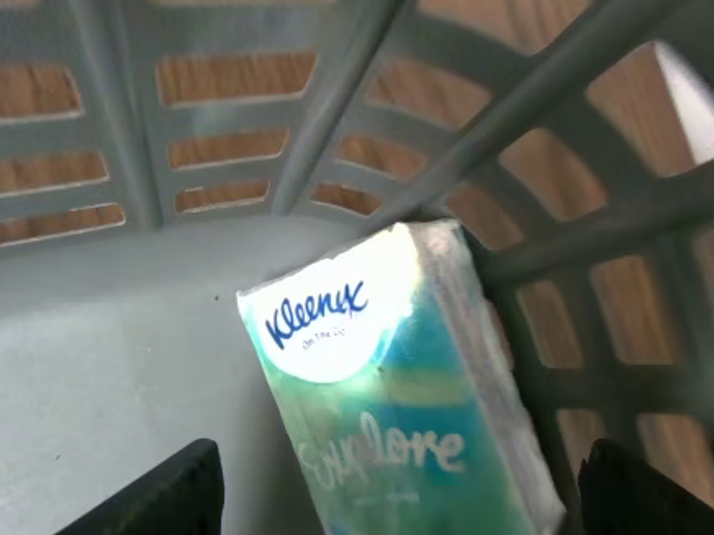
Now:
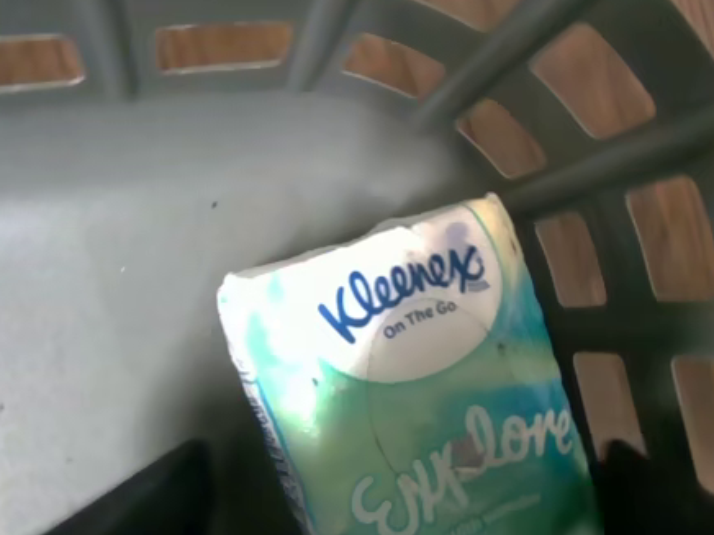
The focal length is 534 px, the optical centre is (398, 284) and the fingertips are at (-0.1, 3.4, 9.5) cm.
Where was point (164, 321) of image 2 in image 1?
[180, 386]
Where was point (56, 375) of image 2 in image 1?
[98, 432]
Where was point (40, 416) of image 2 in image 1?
[85, 463]
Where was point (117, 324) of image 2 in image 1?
[144, 391]
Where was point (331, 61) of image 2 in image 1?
[302, 194]
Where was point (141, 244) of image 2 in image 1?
[163, 329]
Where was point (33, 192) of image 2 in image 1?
[85, 296]
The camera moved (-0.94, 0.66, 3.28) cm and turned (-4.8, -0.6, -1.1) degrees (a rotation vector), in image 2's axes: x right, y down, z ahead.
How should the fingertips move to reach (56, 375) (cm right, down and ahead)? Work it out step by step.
In image 1: (98, 432)
Lens distortion: small
With the camera's turn undone = (98, 432) rotated by (4.8, 0.6, 1.1) degrees = (109, 379)
Shift in x = 109 - 56 = 53 px
Pixels from centre = 109 - 398 = -289 px
Depth = (focal length * move right - pixels from centre * move ahead) / shift = (534 * (-0.94) - (-289) * 3.28) / 53 = (-501.96 - (-947.92)) / 53 = 445.96 / 53 = 8.4 cm
Right of the camera = (x - centre x) * depth / focal length = (56 - 398) * 8.4 / 534 = -5.4 cm
Down from the camera = (y - centre y) * depth / focal length = (375 - 284) * 8.4 / 534 = 1.4 cm
From the fingertips = (right, down, depth) - fingertips = (-5.4, 1.4, 8.4) - (-0.1, 3.4, 9.5) = (-5.3, -2.0, -1.1) cm
Between the fingers? no
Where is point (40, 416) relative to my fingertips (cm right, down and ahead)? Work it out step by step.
In image 1: (85, 463)
Lens distortion: small
With the camera's turn undone = (85, 463) rotated by (4.8, 0.6, 1.1) degrees = (97, 408)
Shift in x = 97 - 40 = 57 px
Pixels from centre = 97 - 398 = -301 px
Depth = (focal length * move right - pixels from centre * move ahead) / shift = (534 * (-0.94) - (-301) * 3.28) / 57 = (-501.96 - (-987.28)) / 57 = 485.32 / 57 = 8.5 cm
Right of the camera = (x - centre x) * depth / focal length = (40 - 398) * 8.5 / 534 = -5.7 cm
Down from the camera = (y - centre y) * depth / focal length = (416 - 284) * 8.5 / 534 = 2.1 cm
From the fingertips = (right, down, depth) - fingertips = (-5.7, 2.1, 8.5) - (-0.1, 3.4, 9.5) = (-5.6, -1.3, -1.0) cm
Between the fingers? no
